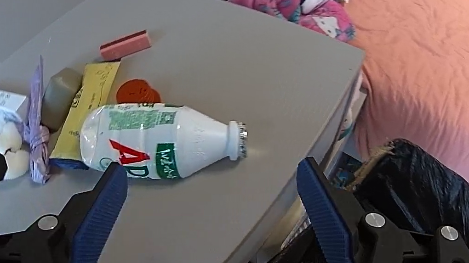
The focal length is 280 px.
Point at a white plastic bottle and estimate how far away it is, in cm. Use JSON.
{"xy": [154, 140], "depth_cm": 21.3}
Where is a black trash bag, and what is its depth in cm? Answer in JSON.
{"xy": [422, 196], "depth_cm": 28.6}
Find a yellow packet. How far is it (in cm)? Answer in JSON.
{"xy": [92, 94], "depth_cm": 28.0}
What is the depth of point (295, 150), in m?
0.230
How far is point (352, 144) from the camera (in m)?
0.749
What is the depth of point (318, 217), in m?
0.087
